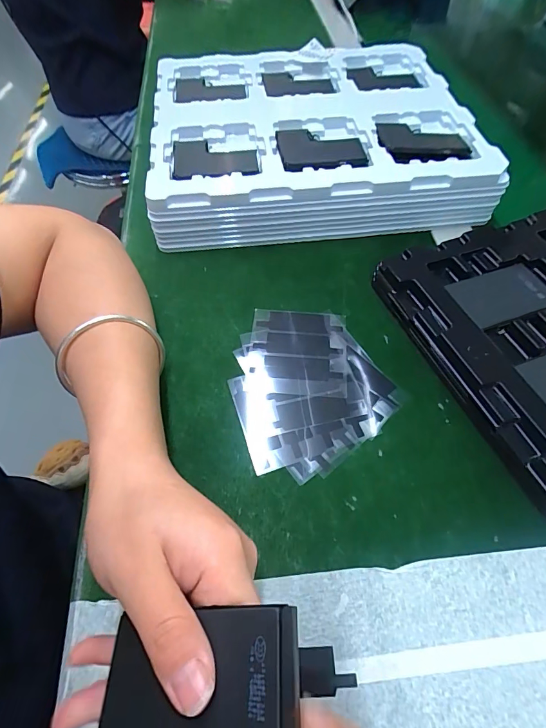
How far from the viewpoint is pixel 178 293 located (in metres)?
0.337

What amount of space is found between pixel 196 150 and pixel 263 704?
435 millimetres

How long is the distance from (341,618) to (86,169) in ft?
4.058

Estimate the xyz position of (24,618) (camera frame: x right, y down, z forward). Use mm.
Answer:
(-153, 156, 236)

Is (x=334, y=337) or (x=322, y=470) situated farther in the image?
(x=334, y=337)

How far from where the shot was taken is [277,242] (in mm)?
376

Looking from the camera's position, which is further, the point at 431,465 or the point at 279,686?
the point at 431,465

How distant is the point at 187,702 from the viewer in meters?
0.122

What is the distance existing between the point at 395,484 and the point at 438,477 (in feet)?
0.095

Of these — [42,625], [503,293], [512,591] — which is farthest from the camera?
[503,293]

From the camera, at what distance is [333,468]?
251mm

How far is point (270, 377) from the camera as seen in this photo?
28.8cm

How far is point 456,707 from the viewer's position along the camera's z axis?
0.187m

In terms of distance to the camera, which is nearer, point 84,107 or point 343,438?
point 343,438

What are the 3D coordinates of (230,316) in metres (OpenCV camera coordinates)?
(-0.036, -0.040, 0.319)

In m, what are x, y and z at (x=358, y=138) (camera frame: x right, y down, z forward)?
(0.086, -0.225, 0.383)

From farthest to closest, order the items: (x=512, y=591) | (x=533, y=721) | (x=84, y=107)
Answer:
(x=84, y=107), (x=512, y=591), (x=533, y=721)

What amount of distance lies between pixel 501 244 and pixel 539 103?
3.482 ft

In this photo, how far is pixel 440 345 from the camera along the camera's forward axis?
278 mm

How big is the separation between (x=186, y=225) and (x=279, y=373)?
165 mm

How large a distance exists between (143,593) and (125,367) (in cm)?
12.3

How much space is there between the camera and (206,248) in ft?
1.211

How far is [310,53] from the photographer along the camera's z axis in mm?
489
